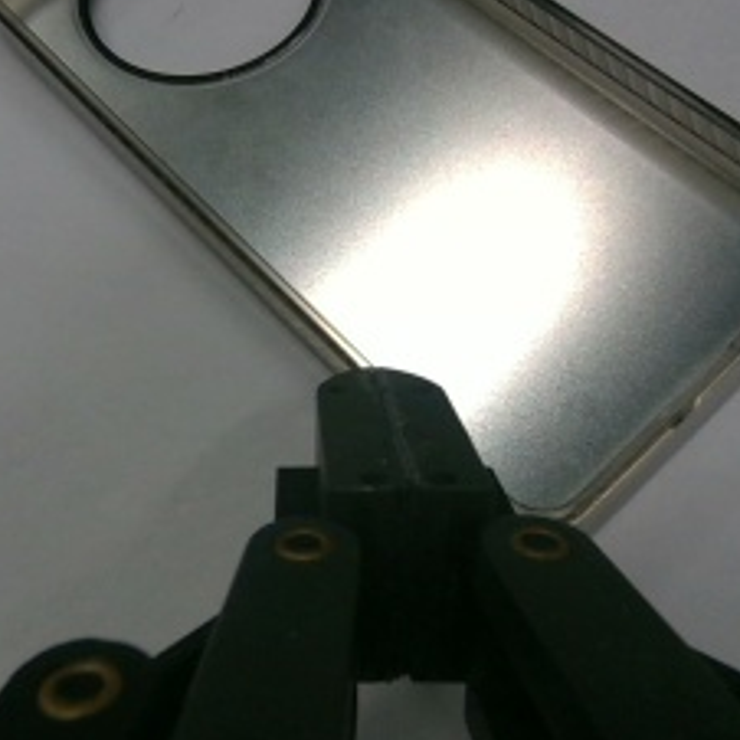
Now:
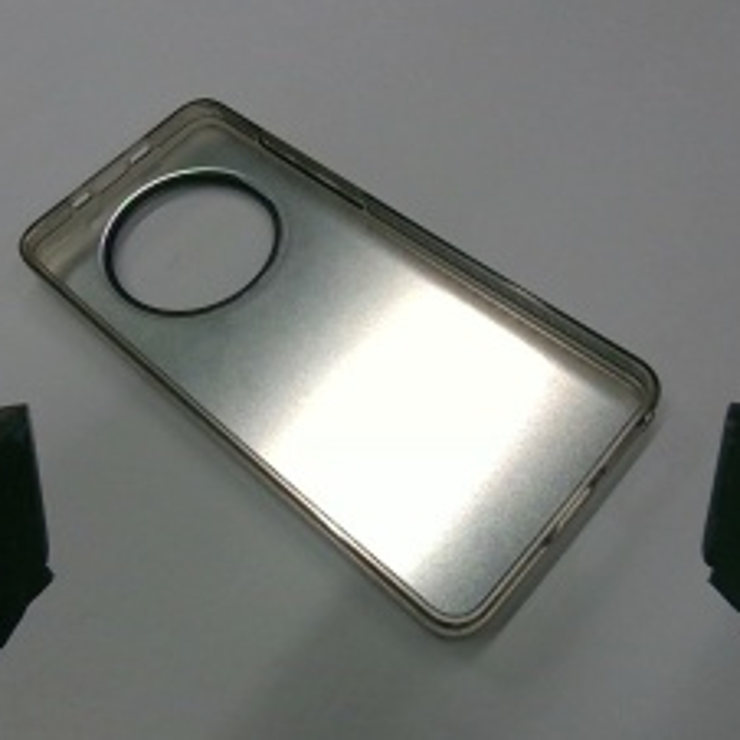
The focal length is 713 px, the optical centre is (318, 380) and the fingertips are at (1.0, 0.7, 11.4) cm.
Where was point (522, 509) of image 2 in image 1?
[633, 376]
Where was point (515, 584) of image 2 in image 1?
[628, 472]
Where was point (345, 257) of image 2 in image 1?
[409, 23]
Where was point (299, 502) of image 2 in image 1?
[323, 333]
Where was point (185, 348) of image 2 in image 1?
[181, 124]
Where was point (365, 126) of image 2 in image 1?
out of view
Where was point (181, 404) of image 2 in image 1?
[172, 196]
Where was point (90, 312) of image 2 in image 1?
[59, 68]
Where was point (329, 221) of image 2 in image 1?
out of view
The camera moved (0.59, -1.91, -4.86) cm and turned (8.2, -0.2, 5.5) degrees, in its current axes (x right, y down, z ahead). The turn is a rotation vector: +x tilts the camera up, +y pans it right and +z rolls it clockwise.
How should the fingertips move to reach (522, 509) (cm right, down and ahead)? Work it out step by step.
In image 1: (633, 376)
Lens distortion: small
With the camera's turn undone = (633, 376) rotated by (-8.2, 0.2, -5.5) degrees = (641, 448)
Parallax in x = 641 - 522 = 119 px
Pixels from centre = 641 - 318 = 323 px
Depth = (focal length * move right - pixels from centre * move ahead) / parallax = (713 * 0.59 - 323 * (-4.86)) / 119 = (420.67 - (-1569.78)) / 119 = 1990.45 / 119 = 16.7 cm
Right of the camera = (x - centre x) * depth / focal length = (522 - 318) * 16.7 / 713 = 4.8 cm
Down from the camera = (y - centre y) * depth / focal length = (509 - 380) * 16.7 / 713 = 3.0 cm
From the fingertips = (right, down, depth) - fingertips = (4.8, 3.0, 16.7) - (1.0, 0.7, 11.4) = (3.8, 2.3, 5.3) cm
Would the fingertips close on that exact spot? no
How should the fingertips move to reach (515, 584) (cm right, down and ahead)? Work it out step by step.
In image 1: (628, 472)
Lens distortion: small
With the camera's turn undone = (628, 472) rotated by (-8.2, 0.2, -5.5) degrees = (652, 547)
Parallax in x = 652 - 515 = 137 px
Pixels from centre = 652 - 318 = 334 px
Depth = (focal length * move right - pixels from centre * move ahead) / parallax = (713 * 0.59 - 334 * (-4.86)) / 137 = (420.67 - (-1623.24)) / 137 = 2043.91 / 137 = 14.9 cm
Right of the camera = (x - centre x) * depth / focal length = (515 - 318) * 14.9 / 713 = 4.1 cm
Down from the camera = (y - centre y) * depth / focal length = (584 - 380) * 14.9 / 713 = 4.3 cm
From the fingertips = (right, down, depth) - fingertips = (4.1, 4.3, 14.9) - (1.0, 0.7, 11.4) = (3.1, 3.6, 3.5) cm
Would the fingertips close on that exact spot? no
